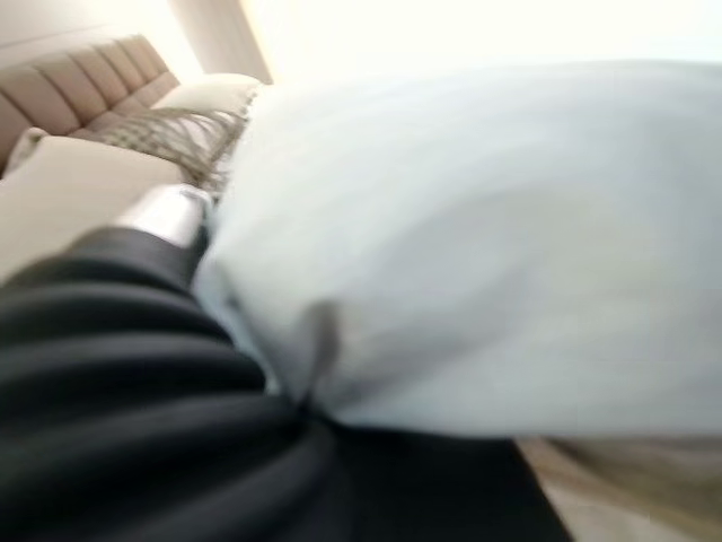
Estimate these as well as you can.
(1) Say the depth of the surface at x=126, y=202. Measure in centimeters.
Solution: 72.8 cm
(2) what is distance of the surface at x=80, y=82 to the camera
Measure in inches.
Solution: 45.8 in
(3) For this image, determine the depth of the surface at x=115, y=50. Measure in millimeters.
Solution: 1410 mm
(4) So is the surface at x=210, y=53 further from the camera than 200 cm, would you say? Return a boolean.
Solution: true
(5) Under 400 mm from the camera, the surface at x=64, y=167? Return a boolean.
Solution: false
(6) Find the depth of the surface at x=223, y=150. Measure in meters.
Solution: 1.049 m
